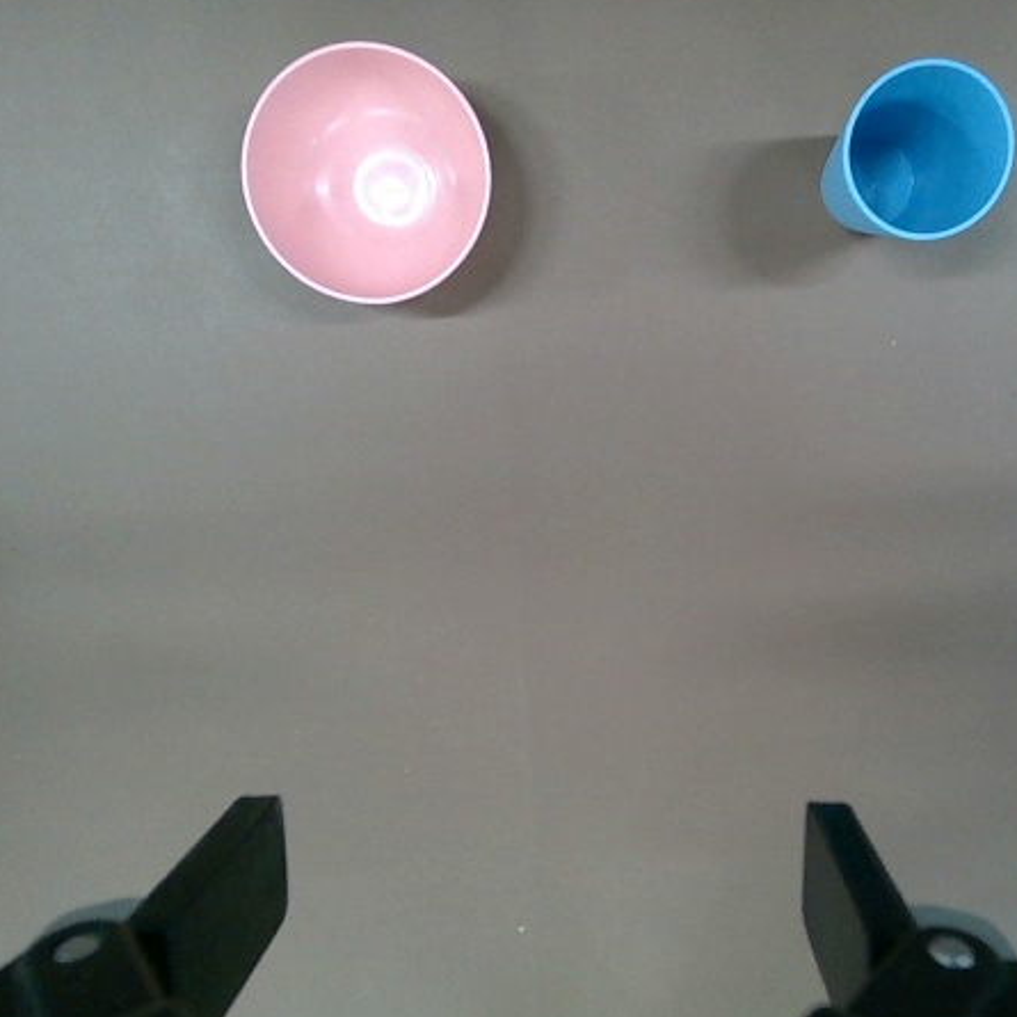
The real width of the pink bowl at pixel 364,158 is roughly 13 centimeters.
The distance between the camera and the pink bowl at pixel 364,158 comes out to 51 centimeters.
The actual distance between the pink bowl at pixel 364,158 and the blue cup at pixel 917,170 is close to 32 centimeters.
